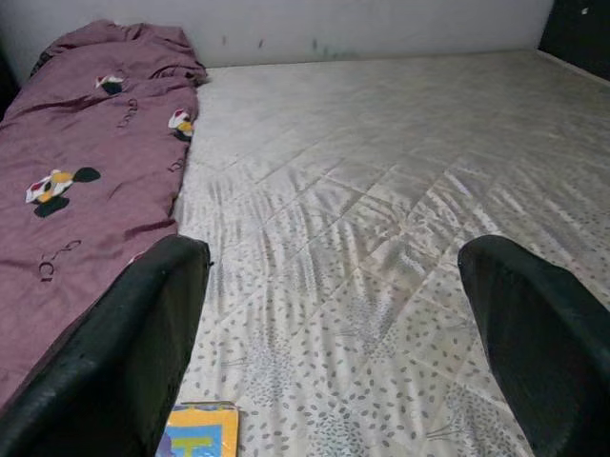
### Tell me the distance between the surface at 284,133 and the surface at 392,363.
About 61.2 cm.

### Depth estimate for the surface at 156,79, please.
I'd say 105.7 cm.

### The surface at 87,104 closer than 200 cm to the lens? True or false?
True

